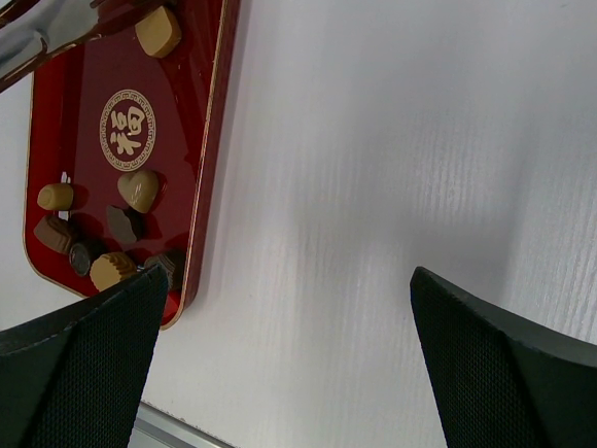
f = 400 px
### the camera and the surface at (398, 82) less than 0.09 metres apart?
No

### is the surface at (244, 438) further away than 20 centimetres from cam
Yes

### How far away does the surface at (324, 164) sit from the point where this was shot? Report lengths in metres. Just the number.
0.213

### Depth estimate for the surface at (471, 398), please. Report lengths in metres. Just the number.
0.099

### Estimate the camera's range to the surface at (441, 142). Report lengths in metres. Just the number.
0.186

